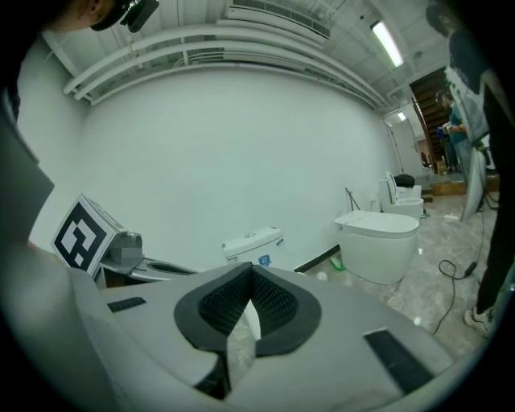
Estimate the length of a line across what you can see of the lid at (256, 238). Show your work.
Actual size ≈ 31.5 cm
Opposite edges: (224, 251), (280, 229)
Apparent size = √((280 − 224)² + (251 − 229)²) = 60 px
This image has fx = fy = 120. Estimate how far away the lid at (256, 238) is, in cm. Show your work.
Distance = focal length × actual size ÷ apparent size = 120 × 31.5 ÷ 60 = 63.0 cm
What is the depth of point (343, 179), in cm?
131.2
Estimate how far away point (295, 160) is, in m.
1.140
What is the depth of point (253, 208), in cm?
100.8
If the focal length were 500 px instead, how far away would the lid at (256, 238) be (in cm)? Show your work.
Distance = focal length × actual size ÷ apparent size = 500 × 31.5 ÷ 60 = 262.5 cm
